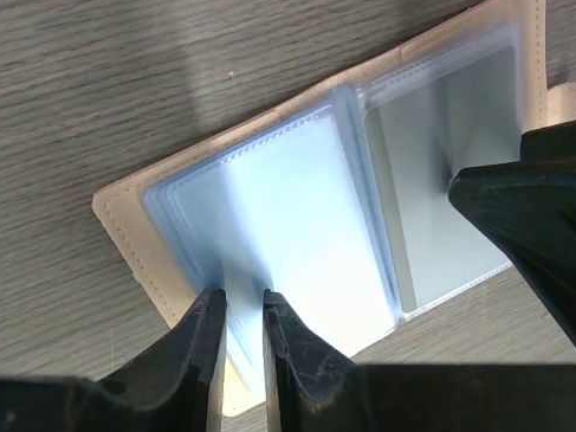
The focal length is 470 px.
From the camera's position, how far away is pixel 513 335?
0.242 m

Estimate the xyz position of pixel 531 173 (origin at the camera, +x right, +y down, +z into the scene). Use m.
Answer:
(0.065, -0.011, 0.130)

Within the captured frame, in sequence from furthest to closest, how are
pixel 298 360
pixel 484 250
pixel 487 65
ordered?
pixel 484 250
pixel 487 65
pixel 298 360

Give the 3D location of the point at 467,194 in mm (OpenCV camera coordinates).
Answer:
(57, -7, 153)

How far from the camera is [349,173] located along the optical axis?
153 millimetres

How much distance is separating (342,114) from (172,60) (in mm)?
53

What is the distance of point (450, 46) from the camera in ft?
0.500

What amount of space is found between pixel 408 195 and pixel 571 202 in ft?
0.174

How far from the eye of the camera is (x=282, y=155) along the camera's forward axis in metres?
0.141

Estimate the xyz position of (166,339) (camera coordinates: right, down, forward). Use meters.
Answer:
(-0.026, 0.026, 0.095)

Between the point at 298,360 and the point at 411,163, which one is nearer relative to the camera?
the point at 298,360

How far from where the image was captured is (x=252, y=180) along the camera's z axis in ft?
0.459

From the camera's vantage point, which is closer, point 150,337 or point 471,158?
point 150,337

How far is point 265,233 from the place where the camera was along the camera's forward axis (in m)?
0.148

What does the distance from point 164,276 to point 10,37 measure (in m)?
0.075

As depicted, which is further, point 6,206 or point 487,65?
point 487,65

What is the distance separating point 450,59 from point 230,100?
0.073 meters

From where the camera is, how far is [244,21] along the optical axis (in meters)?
0.126

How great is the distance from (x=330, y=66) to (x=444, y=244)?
0.277ft

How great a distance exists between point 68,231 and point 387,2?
0.372 ft

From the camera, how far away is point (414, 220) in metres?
0.172

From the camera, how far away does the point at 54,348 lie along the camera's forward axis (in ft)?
0.449

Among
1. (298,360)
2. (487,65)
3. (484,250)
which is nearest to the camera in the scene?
(298,360)
